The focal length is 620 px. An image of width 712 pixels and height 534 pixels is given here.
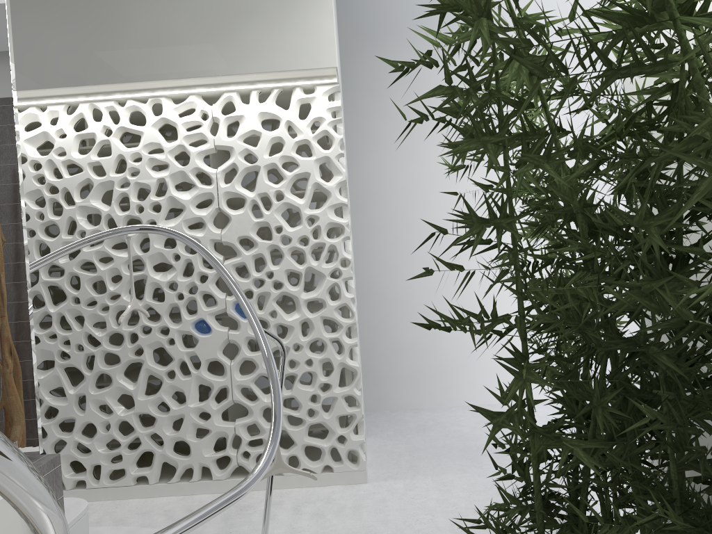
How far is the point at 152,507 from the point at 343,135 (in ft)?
10.5

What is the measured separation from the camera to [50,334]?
484 cm

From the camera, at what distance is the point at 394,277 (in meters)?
7.05

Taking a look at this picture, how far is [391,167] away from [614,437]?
203 inches

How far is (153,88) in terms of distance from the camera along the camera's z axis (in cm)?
474

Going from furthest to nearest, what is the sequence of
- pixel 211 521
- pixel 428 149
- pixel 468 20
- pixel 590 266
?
pixel 428 149 → pixel 211 521 → pixel 590 266 → pixel 468 20

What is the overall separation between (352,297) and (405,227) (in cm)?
243

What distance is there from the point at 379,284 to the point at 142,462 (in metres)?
3.09

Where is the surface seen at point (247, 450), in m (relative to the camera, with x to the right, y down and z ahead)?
(-0.85, 1.43, 4.80)

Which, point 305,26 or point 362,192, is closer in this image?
point 305,26

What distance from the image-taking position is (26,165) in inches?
189

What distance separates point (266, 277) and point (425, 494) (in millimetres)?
2009

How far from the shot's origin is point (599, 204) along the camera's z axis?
2221 mm

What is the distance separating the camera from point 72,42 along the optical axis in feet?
14.4

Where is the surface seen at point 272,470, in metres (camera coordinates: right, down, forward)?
(-0.46, 1.11, 3.38)

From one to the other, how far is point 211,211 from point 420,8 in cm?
383

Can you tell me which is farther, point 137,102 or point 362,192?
point 362,192

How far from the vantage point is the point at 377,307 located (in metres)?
7.05

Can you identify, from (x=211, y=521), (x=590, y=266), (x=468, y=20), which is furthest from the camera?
(x=211, y=521)

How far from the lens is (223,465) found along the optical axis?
17.0 ft

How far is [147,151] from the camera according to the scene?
4831 millimetres

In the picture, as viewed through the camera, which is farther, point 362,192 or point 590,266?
point 362,192

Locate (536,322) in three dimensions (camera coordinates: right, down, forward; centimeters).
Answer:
(59, 18, 200)
